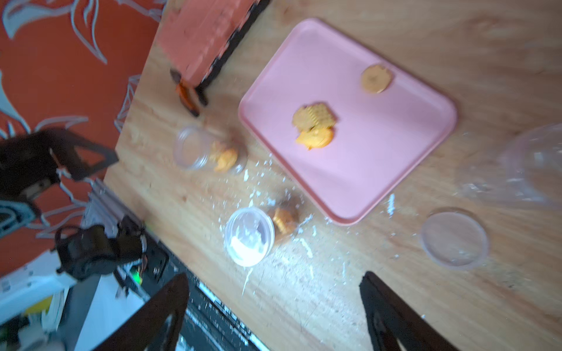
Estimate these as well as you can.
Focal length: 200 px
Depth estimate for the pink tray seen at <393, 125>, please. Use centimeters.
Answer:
29.5 cm
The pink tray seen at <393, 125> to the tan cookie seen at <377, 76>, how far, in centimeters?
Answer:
7.4 cm
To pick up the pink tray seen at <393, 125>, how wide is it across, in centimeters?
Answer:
31.5 cm
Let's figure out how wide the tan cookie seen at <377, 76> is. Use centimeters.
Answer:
4.2 cm
